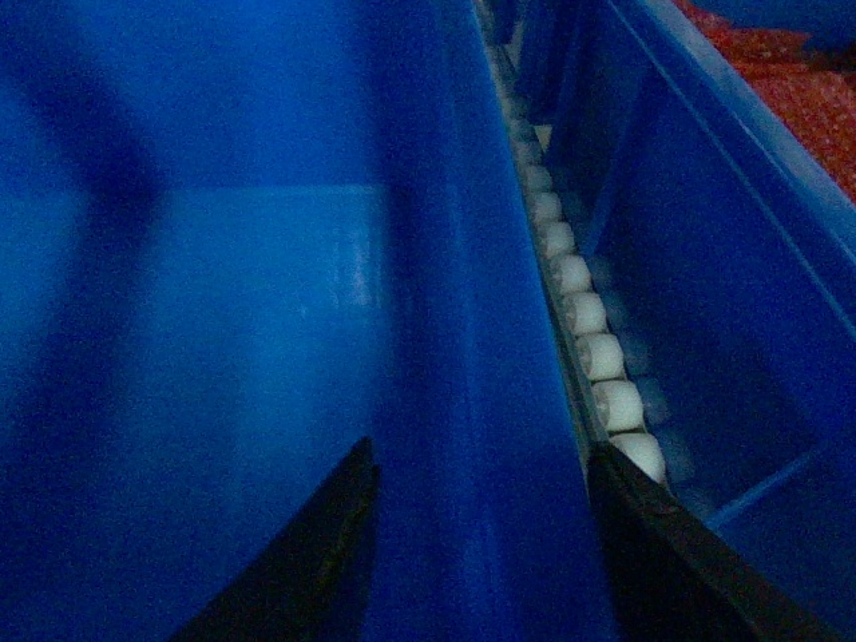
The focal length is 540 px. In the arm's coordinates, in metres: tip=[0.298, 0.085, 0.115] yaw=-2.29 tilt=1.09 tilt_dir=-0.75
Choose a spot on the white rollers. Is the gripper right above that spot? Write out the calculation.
White rollers: at (589, 336)
Where the gripper would land: (484, 452)
Error right in the picture ≈ 0.096 m
Error up in the picture ≈ 0.147 m
Picture right, in the arm's axes = (cos(yaw), sin(yaw)) = (cos(-2.29), sin(-2.29)) = (-0.659, -0.752)
Picture up, in the arm's axes = (-sin(yaw), cos(yaw)) = (0.752, -0.659)
Move = error right · picture right + error up · picture up = 0.096 · (-0.659, -0.752) + 0.147 · (0.752, -0.659) = (0.047, -0.169) m
Target = tip + move = (0.298, 0.085) + (0.047, -0.169) = (0.345, -0.084) m
Distance to move = √(0.047² + (-0.169)²) = 0.175 m
Lined up (within 0.02 m)? 0.175 ≥ 0.02, so no
